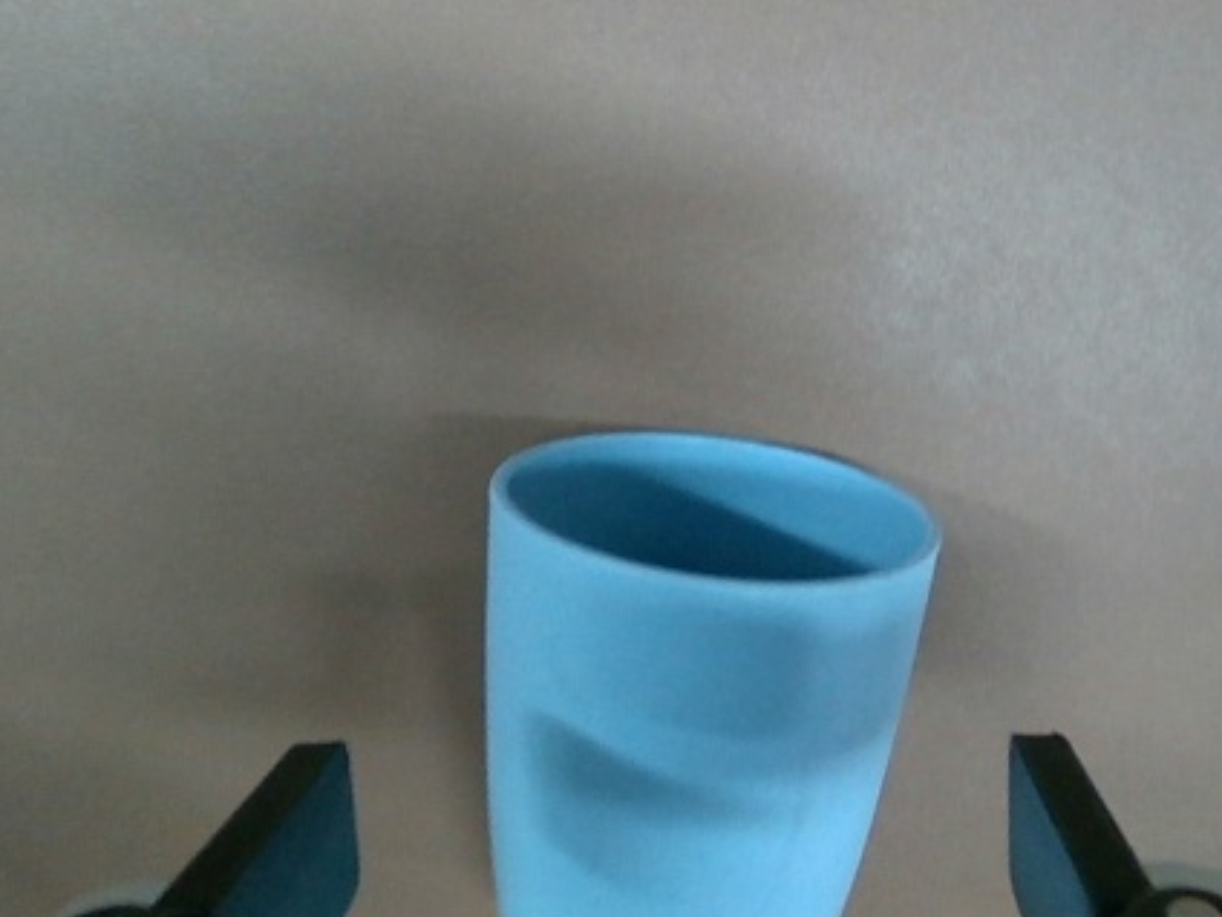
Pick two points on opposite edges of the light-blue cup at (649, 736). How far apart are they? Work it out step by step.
Physical size ≈ 6.9 cm
Endpoints: (488, 736), (892, 736)
Apparent size = 892 - 488 = 404 px
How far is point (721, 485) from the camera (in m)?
0.23
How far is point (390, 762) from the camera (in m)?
0.24
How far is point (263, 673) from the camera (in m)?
0.24
